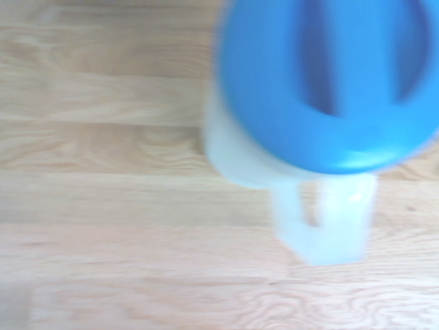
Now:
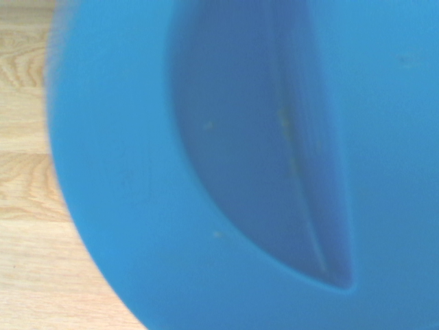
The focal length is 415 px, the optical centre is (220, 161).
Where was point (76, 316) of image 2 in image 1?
[120, 242]
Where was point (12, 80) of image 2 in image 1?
[64, 67]
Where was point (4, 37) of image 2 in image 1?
[56, 34]
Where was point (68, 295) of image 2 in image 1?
[113, 227]
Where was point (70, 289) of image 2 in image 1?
[114, 222]
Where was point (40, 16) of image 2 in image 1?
[83, 18]
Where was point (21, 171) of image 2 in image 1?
[74, 136]
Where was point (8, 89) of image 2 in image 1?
[61, 74]
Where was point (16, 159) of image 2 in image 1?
[70, 127]
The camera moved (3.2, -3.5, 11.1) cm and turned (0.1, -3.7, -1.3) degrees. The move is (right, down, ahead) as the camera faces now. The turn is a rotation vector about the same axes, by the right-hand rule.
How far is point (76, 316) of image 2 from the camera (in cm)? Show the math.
In image 1: (120, 242)
Lens distortion: small
With the camera's turn undone = (120, 242) rotated by (-0.1, 3.7, 1.3) degrees = (146, 240)
Disparity in y = 240 - 316 = -76 px
Pixels from centre = 240 - 161 = 79 px
Depth = (focal length * move down - pixels from centre * move ahead) / disparity = (415 * (-3.5) - 79 * 11.1) / (-76) = (-1452.5 - 876.9) / (-76) = -2329.4 / (-76) = 30.7 cm
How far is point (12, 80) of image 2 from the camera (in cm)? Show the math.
In image 1: (64, 67)
Lens distortion: small
With the camera's turn undone = (64, 67) rotated by (-0.1, 3.7, 1.3) degrees = (96, 67)
Disparity in x = 96 - 12 = 84 px
Pixels from centre = 96 - 220 = -124 px
Depth = (focal length * move right - pixels from centre * move ahead) / disparity = (415 * 3.2 - (-124) * 11.1) / 84 = (1328 - (-1376.4)) / 84 = 2704.4 / 84 = 32.2 cm
